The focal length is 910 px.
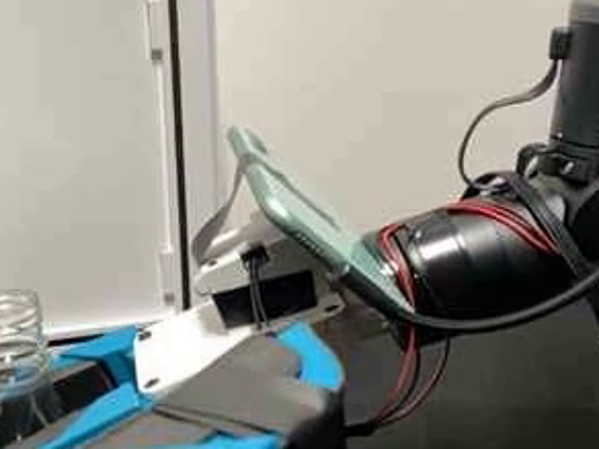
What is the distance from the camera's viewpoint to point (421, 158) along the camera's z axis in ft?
2.664

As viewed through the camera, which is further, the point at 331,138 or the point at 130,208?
the point at 331,138

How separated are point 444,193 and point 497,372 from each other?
0.736ft

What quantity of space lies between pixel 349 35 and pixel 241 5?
9.3cm

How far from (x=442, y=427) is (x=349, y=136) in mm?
316

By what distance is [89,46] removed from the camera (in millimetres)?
592

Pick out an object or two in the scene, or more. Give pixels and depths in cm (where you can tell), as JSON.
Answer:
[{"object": "flask", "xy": [5, 378]}, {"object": "door", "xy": [5, 74], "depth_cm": 57.6}]

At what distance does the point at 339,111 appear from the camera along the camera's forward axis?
31.47 inches

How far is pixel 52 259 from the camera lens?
61.6cm

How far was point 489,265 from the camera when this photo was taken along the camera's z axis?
419mm

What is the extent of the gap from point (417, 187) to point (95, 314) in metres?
0.319

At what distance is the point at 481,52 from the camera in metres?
0.787

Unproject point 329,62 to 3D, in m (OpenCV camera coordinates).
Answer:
(0.023, -0.135, 0.787)

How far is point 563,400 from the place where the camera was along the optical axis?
595 mm

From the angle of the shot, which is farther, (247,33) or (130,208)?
(247,33)

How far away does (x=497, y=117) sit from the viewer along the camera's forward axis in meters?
0.803

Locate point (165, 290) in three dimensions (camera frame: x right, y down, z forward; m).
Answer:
(-0.096, 0.047, 0.650)
